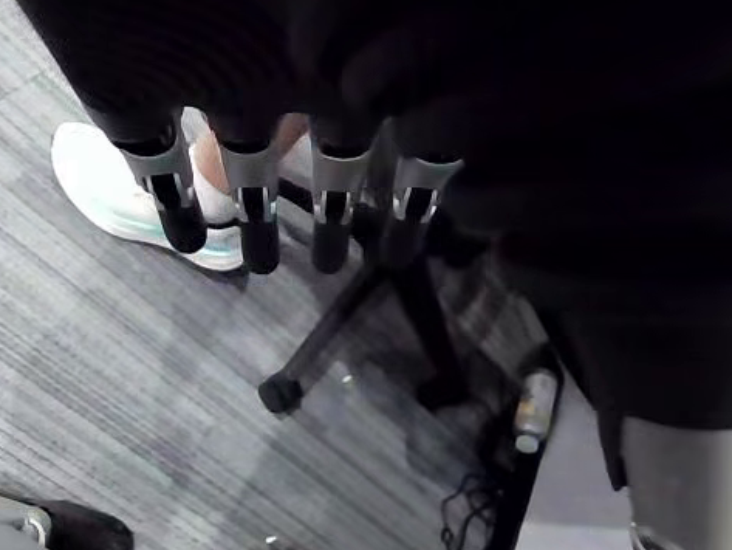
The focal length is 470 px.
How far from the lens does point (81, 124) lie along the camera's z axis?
0.59m

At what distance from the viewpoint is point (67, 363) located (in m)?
0.54

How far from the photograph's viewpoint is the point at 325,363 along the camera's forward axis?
723 mm

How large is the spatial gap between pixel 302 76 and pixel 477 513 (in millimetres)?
907

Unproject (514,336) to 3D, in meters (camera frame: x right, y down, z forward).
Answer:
(0.321, 0.137, 1.020)

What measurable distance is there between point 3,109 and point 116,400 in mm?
368

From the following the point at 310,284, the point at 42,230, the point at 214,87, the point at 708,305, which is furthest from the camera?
the point at 310,284

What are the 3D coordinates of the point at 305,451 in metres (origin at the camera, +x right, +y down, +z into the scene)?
(-0.090, 0.262, 0.667)

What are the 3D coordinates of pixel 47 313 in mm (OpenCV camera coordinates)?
(-374, 46, 540)

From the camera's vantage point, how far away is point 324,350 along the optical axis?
0.73 meters

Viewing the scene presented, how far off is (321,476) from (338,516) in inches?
2.62

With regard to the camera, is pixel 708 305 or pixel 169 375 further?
pixel 169 375

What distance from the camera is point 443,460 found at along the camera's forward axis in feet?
2.65

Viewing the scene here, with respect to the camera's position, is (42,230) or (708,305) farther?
(42,230)

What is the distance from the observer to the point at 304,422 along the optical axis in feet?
2.22

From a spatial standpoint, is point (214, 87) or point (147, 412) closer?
point (214, 87)

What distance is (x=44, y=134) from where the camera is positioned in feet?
1.92

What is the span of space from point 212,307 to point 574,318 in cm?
63.6

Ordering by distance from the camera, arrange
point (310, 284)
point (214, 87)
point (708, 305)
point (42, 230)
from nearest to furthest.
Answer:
1. point (708, 305)
2. point (214, 87)
3. point (42, 230)
4. point (310, 284)

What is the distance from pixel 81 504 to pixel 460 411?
618mm

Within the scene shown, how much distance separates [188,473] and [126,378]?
144 millimetres

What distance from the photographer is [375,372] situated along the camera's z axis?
2.539ft

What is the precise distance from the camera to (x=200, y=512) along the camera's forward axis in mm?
569
